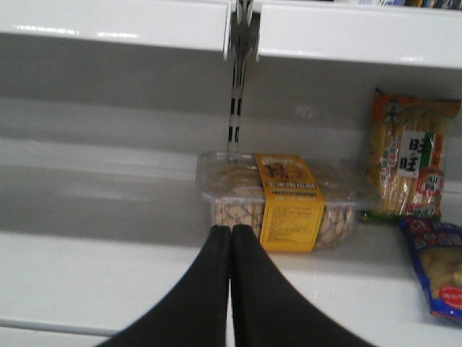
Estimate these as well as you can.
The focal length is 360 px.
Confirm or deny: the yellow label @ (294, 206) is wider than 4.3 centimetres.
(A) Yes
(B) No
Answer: (A)
